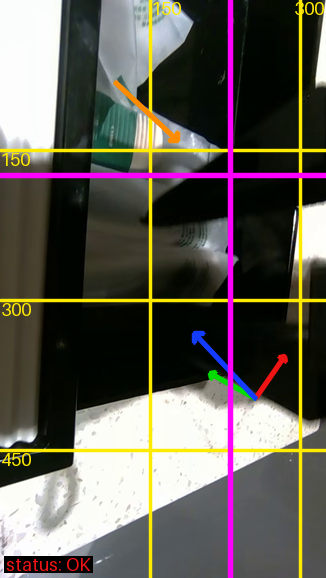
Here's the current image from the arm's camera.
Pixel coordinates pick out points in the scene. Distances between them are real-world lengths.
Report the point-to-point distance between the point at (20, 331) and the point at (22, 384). 1.3 cm
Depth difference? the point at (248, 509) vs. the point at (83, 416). 89.9 cm
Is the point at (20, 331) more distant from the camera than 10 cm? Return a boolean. False
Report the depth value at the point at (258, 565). 95.6 cm
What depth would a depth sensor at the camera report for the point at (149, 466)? 19.1 cm
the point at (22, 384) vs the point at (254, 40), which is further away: The point at (254, 40)
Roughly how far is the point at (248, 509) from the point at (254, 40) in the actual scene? 126.5 cm
